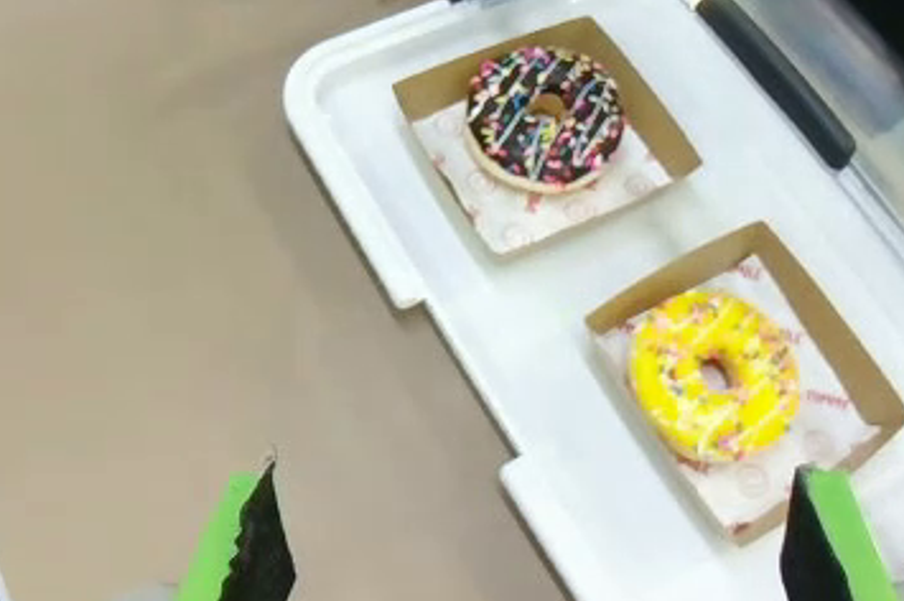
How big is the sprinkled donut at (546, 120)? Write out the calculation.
Actual size: about 9.1 cm
Edge pixels: (467, 119), (625, 119)
Size in the image = 625 - 467 = 158 px
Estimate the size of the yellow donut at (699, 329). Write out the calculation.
Actual size: about 9.1 cm
Edge pixels: (676, 296), (754, 451)
Size in the image = sqrt((754 - 676)^2 + (451 - 296)^2) = 174 px
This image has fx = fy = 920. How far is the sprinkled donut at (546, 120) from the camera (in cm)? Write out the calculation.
Distance from the camera = focal length * actual size / size in the image = 920 * 9.1 / 158 = 53.0 cm
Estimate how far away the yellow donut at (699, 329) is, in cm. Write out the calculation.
Distance from the camera = focal length * actual size / size in the image = 920 * 9.1 / 174 = 48.1 cm
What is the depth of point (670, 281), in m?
0.494
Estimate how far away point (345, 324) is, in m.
0.490
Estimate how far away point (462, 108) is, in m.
0.553
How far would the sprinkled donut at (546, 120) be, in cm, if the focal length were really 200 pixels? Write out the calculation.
Distance from the camera = focal length * actual size / size in the image = 200 * 9.1 / 158 = 11.5 cm
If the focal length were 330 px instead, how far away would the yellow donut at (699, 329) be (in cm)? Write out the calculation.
Distance from the camera = focal length * actual size / size in the image = 330 * 9.1 / 174 = 17.3 cm
